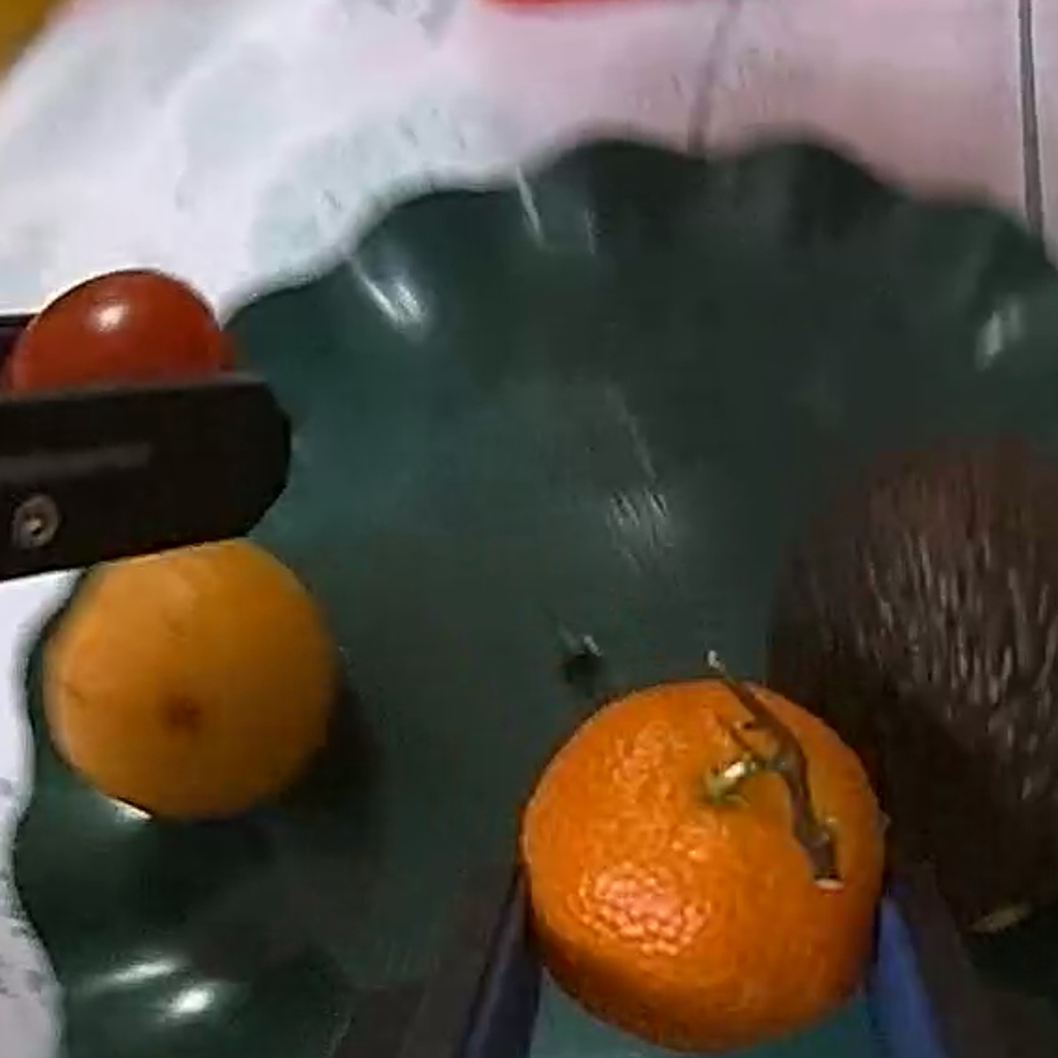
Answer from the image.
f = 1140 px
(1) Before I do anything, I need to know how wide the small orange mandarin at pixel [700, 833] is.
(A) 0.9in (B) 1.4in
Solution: (B)
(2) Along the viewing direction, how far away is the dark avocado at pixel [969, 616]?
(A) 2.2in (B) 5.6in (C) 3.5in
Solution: (B)
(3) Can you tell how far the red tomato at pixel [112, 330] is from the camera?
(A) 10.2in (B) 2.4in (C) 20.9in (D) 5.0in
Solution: (D)
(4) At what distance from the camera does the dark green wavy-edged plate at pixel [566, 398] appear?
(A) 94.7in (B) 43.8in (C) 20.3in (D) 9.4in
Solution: (D)
